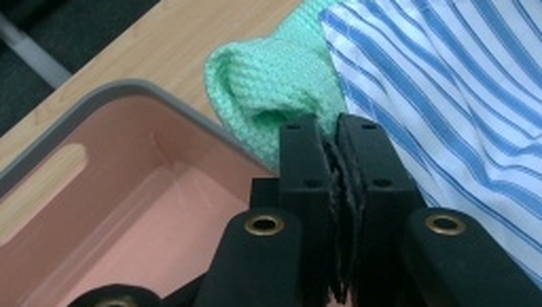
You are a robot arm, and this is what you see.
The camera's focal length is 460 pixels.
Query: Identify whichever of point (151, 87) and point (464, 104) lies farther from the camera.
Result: Point (151, 87).
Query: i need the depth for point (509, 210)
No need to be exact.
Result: Approximately 10 cm.
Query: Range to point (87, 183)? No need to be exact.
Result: Approximately 32 cm.
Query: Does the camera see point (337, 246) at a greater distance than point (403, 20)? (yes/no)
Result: No.
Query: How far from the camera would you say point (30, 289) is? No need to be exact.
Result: Approximately 32 cm.
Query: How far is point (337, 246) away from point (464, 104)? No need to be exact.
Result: Approximately 6 cm.
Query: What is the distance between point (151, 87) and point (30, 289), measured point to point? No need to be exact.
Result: Approximately 17 cm.
